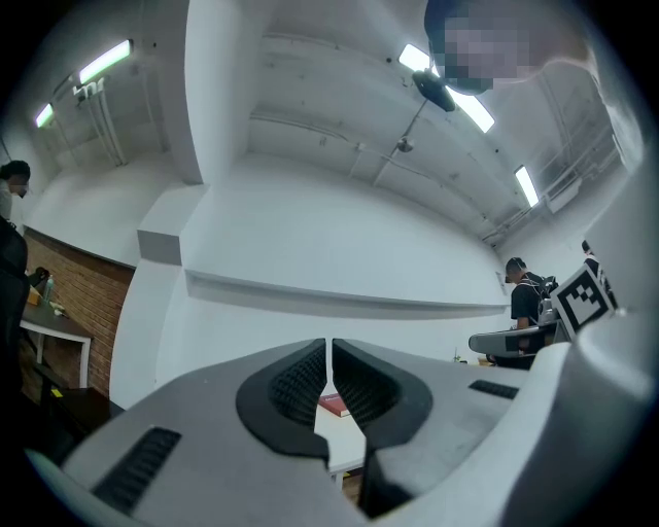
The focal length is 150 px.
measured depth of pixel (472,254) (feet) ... 7.5
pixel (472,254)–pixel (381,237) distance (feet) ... 7.4
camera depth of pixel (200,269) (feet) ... 2.9
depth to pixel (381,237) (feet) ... 5.2
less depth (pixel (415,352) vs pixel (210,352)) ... pixel (210,352)
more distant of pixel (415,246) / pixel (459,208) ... pixel (459,208)
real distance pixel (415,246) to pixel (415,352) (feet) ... 3.9
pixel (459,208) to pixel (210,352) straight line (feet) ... 12.9
